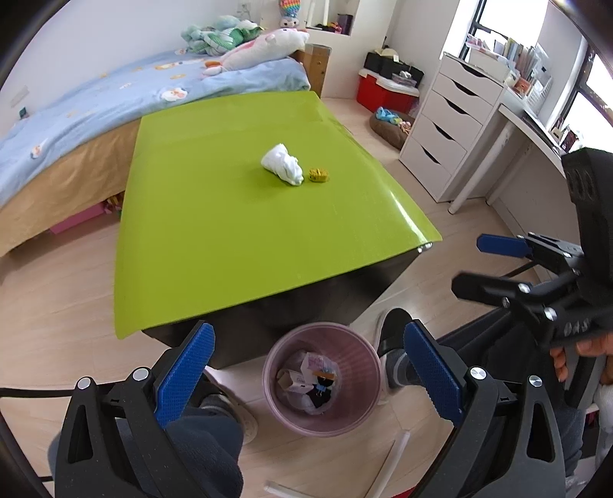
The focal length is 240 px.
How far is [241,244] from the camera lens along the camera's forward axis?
0.267 m

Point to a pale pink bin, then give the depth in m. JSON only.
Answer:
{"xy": [324, 379], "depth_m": 0.513}

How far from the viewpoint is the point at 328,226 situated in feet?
0.992

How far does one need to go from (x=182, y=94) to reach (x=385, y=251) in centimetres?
65.5

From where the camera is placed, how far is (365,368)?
420 millimetres

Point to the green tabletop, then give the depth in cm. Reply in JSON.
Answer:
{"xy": [215, 238], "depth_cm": 26.6}

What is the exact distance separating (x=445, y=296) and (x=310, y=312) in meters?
0.614

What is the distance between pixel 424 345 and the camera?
8.7 centimetres

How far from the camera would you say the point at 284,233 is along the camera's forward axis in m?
0.285

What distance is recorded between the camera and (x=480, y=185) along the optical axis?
1014mm

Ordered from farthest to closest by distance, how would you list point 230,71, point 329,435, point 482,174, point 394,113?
1. point 394,113
2. point 482,174
3. point 230,71
4. point 329,435

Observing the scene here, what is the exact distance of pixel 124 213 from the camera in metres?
0.277

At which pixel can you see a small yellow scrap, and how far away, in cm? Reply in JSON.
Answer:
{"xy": [317, 175], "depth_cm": 33.8}

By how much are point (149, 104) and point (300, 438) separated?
3.130ft

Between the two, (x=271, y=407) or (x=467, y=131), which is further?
(x=467, y=131)

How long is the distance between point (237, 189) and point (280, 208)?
7.4 centimetres

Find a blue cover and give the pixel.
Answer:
[115,100]

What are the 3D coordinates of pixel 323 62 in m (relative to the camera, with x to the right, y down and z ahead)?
(0.043, -0.592, 0.524)

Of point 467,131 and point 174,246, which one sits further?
point 467,131

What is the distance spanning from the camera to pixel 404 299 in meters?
0.707

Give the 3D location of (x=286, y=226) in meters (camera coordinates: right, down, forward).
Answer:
(-0.029, -0.041, 0.291)
